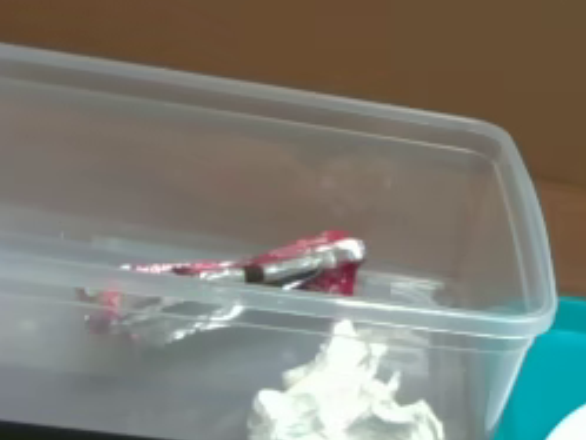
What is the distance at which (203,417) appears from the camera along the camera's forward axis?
278 mm

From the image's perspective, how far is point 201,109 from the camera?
411 millimetres

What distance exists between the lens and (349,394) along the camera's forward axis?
0.27 m

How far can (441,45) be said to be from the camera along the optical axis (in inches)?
22.58

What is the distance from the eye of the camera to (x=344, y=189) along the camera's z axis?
416mm

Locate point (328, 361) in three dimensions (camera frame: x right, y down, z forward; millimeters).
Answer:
(12, 47, 259)

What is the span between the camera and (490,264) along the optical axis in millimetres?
343

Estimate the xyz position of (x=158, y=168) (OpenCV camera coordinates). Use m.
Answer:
(-0.067, -0.026, 0.430)

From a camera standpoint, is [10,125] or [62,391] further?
[10,125]

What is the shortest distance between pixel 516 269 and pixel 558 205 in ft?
1.01

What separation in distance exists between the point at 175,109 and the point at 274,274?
0.10m

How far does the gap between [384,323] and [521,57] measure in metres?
0.39

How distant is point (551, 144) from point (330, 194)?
257mm

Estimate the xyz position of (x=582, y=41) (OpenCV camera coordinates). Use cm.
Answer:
(21.5, -13.5, 55.0)

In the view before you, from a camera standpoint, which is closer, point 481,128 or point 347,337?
point 347,337

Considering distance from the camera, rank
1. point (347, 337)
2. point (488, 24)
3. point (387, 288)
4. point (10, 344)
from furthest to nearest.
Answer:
1. point (488, 24)
2. point (387, 288)
3. point (10, 344)
4. point (347, 337)

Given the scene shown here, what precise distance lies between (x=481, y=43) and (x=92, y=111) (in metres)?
0.29

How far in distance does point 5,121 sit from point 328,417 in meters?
0.25

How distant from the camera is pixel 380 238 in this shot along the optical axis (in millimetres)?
427

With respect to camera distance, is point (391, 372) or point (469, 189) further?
point (469, 189)

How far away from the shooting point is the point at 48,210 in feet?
1.49

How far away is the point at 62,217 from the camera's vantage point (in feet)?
1.49

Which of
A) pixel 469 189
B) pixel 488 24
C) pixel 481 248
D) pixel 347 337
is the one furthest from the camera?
pixel 488 24
